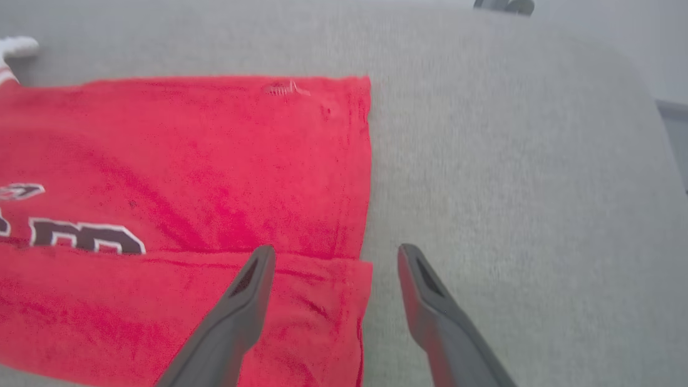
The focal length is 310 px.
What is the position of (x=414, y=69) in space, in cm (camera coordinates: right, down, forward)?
(6.3, -11.1, 27.8)

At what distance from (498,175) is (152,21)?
34.5 cm

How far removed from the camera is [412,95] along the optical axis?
0.264 meters

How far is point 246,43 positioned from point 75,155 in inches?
6.64

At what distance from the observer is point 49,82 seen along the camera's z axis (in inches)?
9.77

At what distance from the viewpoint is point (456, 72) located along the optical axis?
0.280 m

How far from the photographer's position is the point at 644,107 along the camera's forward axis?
0.915 feet

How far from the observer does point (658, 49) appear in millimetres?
540

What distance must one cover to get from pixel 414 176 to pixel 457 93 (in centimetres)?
9.4

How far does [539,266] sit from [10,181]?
1.263ft

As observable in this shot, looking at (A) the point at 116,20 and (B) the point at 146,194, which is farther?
(A) the point at 116,20

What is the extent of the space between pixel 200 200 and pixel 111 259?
6.7 cm

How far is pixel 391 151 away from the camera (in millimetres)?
238

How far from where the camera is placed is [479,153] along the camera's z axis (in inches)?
9.56

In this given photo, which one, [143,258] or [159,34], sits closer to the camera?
[143,258]

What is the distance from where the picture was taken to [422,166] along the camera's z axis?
235 millimetres

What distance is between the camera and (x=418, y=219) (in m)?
0.217

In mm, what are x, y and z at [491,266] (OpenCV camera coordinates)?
(97, 48, 206)

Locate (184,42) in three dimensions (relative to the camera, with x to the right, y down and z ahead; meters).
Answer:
(-0.147, -0.139, 0.275)

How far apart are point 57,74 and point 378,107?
284 mm
